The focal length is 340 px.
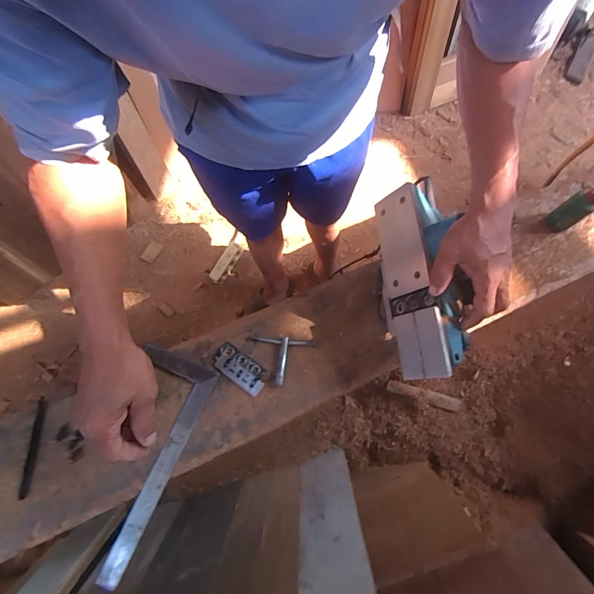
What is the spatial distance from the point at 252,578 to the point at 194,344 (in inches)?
16.99

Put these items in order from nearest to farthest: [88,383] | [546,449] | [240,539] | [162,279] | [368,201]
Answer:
[88,383]
[240,539]
[546,449]
[162,279]
[368,201]

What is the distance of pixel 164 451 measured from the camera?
19.58 inches

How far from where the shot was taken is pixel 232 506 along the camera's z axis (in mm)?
823

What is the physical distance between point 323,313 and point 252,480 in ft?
1.979

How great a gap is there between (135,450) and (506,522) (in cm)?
79.8

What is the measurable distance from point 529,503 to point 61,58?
1.108m

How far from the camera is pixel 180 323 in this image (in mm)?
1207

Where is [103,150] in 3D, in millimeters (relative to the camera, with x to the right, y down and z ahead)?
(-199, -152, 355)

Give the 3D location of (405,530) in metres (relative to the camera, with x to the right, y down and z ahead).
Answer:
(0.223, 0.476, 0.674)

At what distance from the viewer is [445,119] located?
1.516 meters

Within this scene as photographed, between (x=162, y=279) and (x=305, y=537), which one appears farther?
(x=162, y=279)

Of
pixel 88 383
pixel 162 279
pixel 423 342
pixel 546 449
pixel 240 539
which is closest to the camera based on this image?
pixel 88 383

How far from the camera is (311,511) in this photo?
717 millimetres

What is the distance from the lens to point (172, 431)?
0.505 metres

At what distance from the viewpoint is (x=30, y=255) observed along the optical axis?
3.796 ft

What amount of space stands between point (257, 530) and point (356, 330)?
498mm

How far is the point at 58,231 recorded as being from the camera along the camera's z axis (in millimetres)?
356

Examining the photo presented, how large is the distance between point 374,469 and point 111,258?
0.838 metres

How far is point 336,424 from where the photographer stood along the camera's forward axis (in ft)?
2.994

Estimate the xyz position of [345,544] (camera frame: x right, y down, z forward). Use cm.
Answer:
(8.7, 44.5, 59.8)

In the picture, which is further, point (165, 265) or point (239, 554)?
point (165, 265)

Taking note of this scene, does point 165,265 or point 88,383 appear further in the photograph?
point 165,265
